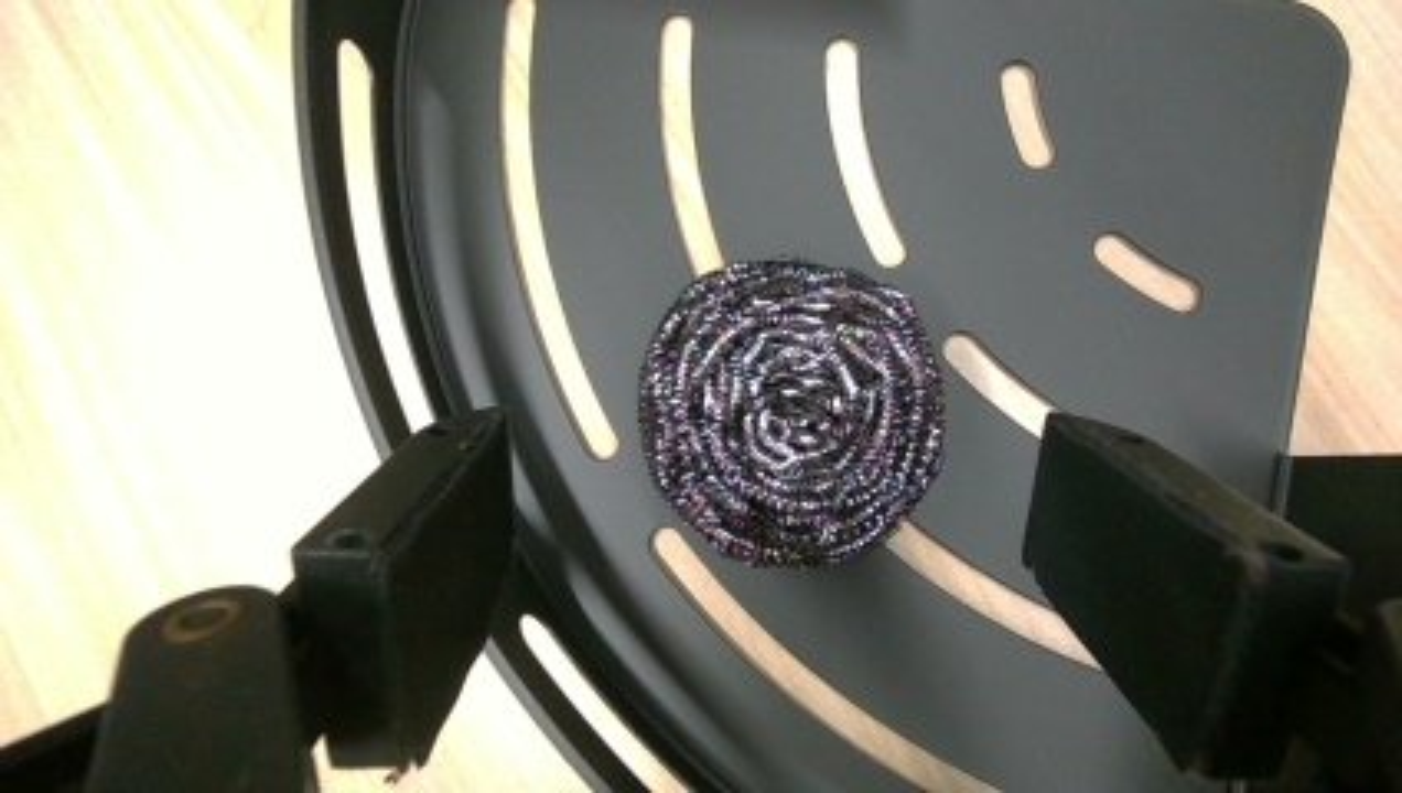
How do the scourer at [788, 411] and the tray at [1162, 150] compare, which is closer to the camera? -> scourer
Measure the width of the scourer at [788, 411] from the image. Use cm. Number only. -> 5.5
